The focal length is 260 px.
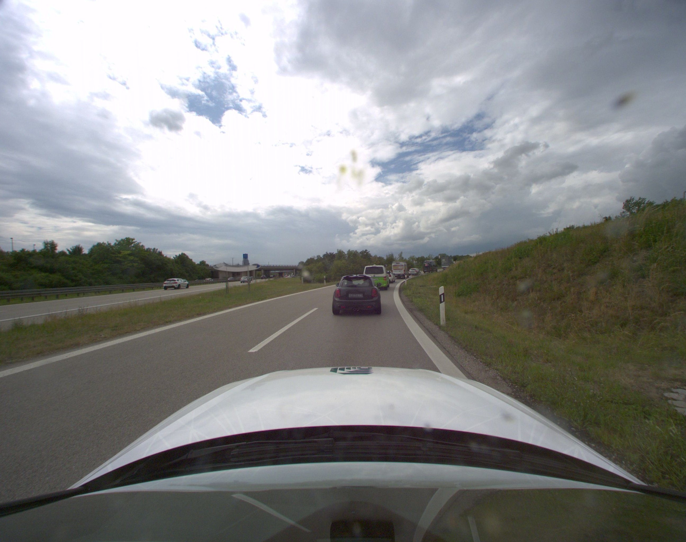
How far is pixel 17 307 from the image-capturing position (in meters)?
15.2

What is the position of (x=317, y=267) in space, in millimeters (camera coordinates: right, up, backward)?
(-7614, 376, -63619)

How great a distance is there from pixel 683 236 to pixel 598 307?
2.99m

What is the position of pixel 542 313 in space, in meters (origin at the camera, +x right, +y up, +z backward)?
(6.05, -1.35, -8.00)

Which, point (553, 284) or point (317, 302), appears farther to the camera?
point (317, 302)

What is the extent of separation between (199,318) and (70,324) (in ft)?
12.6

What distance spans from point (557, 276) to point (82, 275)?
68492 mm

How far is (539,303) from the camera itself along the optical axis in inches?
341

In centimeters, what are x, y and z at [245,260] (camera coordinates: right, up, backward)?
(-921, 78, -2302)

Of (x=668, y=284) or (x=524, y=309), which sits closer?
(x=668, y=284)

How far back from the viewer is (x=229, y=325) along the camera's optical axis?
763cm

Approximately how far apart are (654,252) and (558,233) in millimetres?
6184

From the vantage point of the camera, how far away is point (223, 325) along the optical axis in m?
7.61

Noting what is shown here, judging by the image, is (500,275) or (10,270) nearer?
(500,275)

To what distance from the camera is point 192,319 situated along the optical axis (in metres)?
8.51

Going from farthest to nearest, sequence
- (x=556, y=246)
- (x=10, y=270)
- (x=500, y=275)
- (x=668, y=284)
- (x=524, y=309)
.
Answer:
(x=10, y=270), (x=500, y=275), (x=556, y=246), (x=524, y=309), (x=668, y=284)

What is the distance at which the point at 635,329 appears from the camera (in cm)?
533

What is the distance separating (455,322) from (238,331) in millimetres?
5941

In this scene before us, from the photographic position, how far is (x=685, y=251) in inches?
240

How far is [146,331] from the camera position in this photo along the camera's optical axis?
6.84 m

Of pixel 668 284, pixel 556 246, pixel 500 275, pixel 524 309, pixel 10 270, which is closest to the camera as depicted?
pixel 668 284

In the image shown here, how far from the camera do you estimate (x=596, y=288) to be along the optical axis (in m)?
7.16

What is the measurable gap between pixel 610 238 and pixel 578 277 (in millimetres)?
1995
